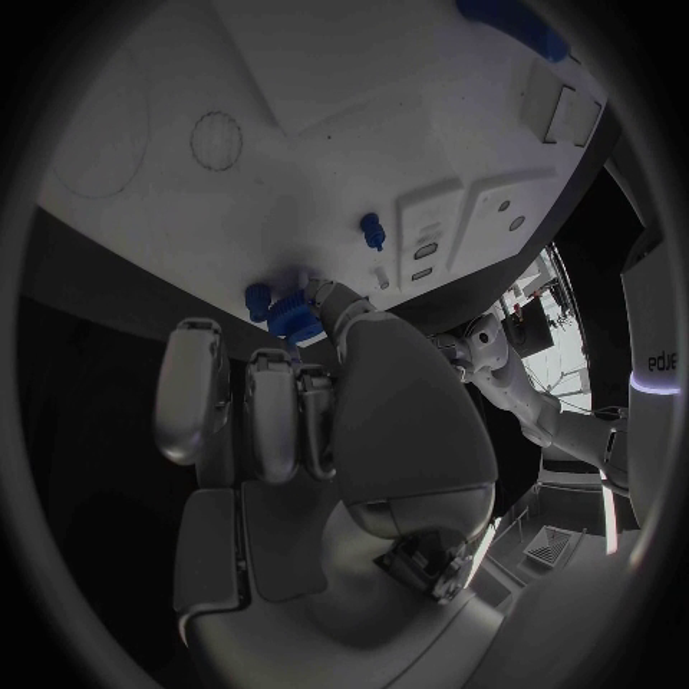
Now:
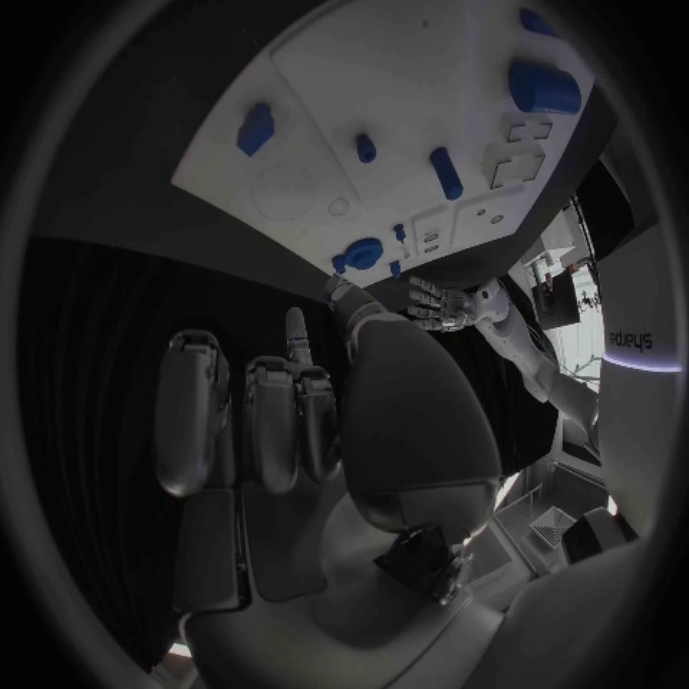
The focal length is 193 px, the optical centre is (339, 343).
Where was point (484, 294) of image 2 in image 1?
[482, 338]
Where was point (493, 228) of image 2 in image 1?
[503, 242]
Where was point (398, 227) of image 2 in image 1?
[369, 220]
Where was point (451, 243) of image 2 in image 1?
[449, 264]
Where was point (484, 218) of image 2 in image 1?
[502, 220]
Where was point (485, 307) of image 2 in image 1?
[483, 354]
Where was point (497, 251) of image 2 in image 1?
[493, 280]
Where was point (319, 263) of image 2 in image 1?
[225, 300]
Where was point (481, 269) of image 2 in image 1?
[469, 305]
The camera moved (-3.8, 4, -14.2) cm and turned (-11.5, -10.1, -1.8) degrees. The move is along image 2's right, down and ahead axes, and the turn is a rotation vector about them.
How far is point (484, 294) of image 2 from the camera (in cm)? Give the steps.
Match in image 1: (482, 338)
Lens distortion: too large to triangulate
Depth ≈ 37.9 cm
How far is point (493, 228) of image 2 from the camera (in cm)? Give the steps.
Match in image 1: (503, 242)
Lens distortion: too large to triangulate
Depth ≈ 25.4 cm
